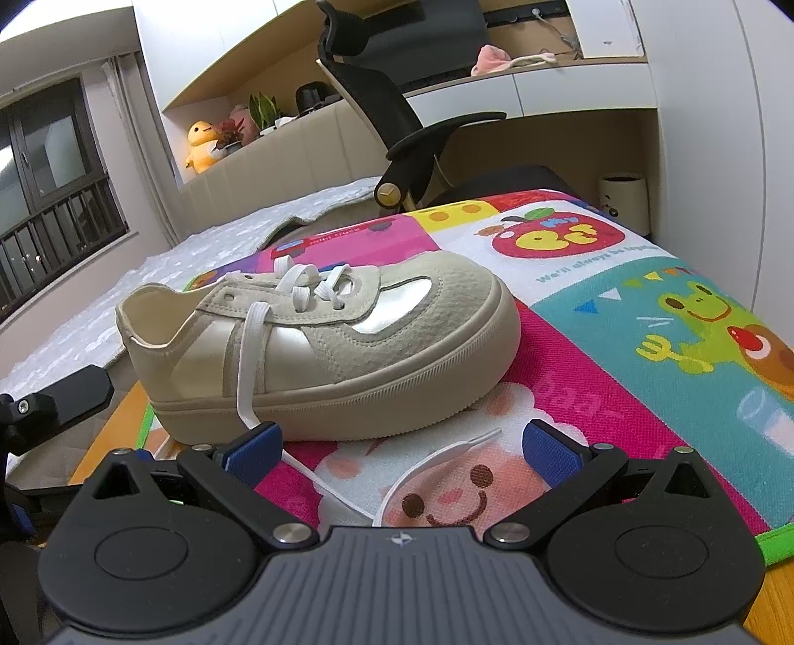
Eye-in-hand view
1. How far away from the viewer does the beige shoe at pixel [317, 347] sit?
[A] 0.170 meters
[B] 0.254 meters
A
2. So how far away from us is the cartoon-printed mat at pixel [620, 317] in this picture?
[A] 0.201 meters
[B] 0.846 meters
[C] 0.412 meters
A
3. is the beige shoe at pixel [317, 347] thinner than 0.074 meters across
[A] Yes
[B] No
B
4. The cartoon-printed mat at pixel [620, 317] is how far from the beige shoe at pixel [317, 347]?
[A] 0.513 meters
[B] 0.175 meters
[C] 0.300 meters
B
